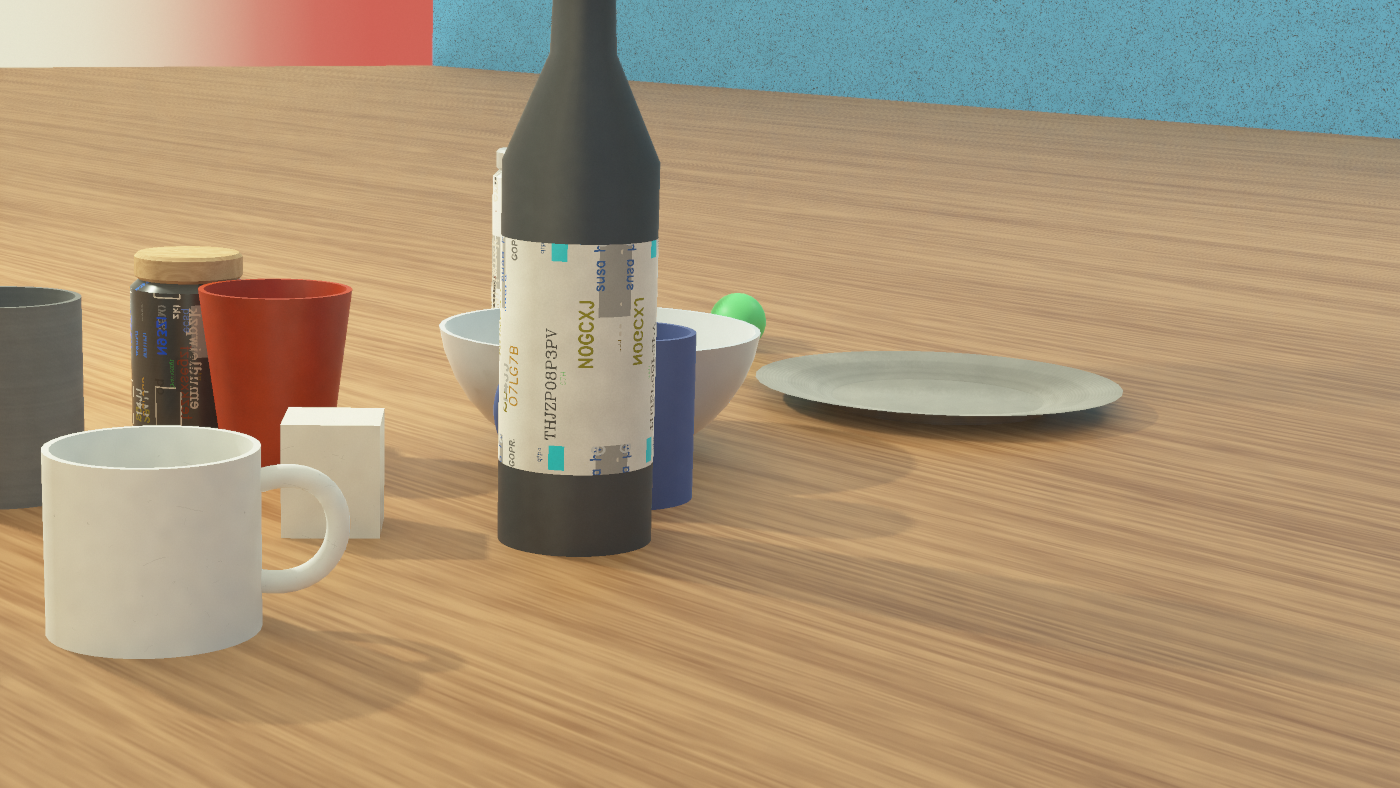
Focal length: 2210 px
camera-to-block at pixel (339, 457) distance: 107.2 centimetres.
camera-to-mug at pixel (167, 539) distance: 87.5 centimetres.
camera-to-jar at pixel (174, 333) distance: 125.6 centimetres.
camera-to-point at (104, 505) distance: 87.1 centimetres.
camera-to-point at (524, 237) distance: 103.9 centimetres.
